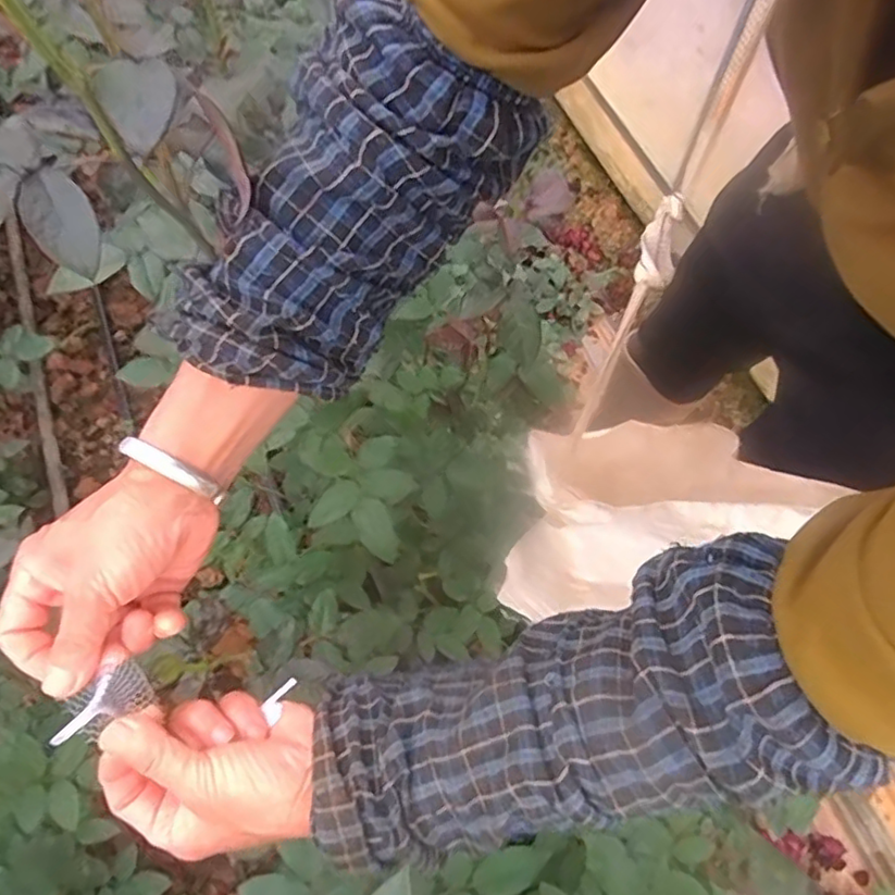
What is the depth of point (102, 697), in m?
0.301
